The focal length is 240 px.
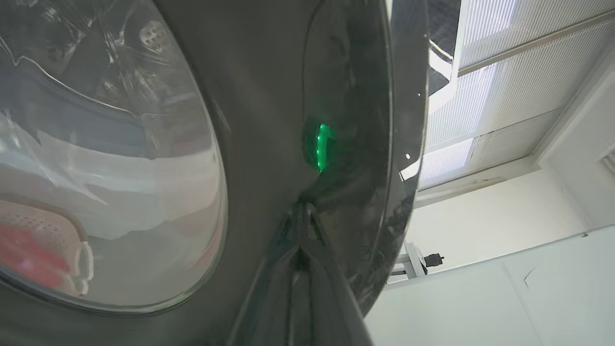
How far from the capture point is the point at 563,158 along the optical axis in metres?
1.878

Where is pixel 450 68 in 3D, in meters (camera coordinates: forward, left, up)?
(0.291, -0.181, 0.125)

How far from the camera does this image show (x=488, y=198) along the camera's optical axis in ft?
7.113

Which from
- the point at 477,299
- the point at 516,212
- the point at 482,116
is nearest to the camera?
the point at 477,299

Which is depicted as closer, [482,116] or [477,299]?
[477,299]

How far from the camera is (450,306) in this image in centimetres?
132.5

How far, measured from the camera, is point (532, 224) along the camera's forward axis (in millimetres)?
1954

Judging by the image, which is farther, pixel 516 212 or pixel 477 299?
pixel 516 212

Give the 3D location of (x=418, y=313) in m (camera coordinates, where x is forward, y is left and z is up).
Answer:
(1.384, -0.672, -0.883)

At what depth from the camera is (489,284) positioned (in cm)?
126.8

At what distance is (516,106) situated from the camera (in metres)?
1.594

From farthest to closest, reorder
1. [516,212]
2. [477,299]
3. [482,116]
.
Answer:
1. [516,212]
2. [482,116]
3. [477,299]

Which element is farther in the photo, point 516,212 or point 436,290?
point 516,212

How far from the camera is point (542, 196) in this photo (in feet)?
6.631

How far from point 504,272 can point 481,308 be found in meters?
0.241

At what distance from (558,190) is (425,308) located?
1.769 m

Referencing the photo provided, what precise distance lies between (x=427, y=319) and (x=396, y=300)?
0.637ft

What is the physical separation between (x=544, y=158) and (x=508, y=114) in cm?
90.8

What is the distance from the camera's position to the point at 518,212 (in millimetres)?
2043

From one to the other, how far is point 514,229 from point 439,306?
1.246 meters

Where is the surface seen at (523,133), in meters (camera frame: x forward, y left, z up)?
(1.861, -1.782, 0.279)

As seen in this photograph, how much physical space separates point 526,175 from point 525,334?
1640 mm

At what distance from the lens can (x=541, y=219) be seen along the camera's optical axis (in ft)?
6.372
